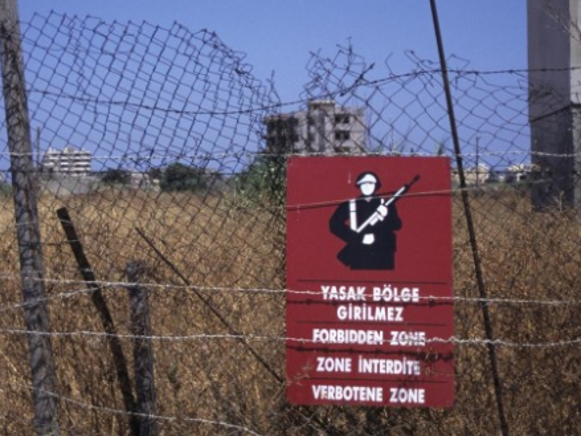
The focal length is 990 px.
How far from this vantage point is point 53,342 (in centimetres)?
442

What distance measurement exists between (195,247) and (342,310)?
30.4 inches

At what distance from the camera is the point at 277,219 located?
4.17 meters

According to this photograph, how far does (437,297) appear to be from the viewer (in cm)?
391

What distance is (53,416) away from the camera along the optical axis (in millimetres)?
4078

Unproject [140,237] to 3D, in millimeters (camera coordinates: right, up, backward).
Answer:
(-653, -87, -4311)

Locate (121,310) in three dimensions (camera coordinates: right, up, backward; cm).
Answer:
(-77, -42, -447)

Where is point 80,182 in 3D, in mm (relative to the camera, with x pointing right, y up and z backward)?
(-896, 152, -4187)

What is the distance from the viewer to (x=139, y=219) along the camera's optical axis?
4.29 m

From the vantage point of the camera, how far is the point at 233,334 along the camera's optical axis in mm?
4167

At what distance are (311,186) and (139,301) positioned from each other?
0.85 meters

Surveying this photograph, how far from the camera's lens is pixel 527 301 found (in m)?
3.96

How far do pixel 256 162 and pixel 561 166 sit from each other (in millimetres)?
1789

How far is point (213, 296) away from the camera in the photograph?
442cm

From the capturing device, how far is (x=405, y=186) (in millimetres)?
3947

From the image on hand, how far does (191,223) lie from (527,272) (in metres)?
1.48

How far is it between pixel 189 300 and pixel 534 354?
150 centimetres

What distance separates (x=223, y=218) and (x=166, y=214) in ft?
0.87
